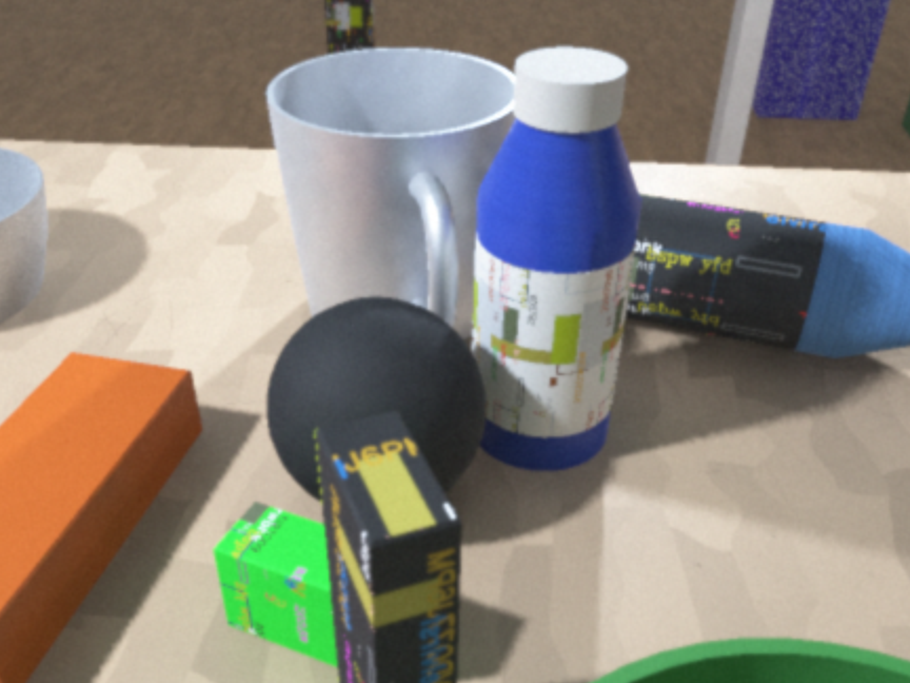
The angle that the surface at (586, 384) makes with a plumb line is 0°.
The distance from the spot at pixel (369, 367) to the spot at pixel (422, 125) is 173 millimeters.
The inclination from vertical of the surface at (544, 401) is 0°.
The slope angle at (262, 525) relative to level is 0°.
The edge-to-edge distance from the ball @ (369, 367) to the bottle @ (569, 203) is 6 millimeters.
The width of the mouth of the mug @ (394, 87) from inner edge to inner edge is 88 millimeters.
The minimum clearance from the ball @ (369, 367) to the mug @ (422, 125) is 11 millimeters.
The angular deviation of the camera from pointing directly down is 56°.
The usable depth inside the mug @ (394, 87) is 89 millimeters.
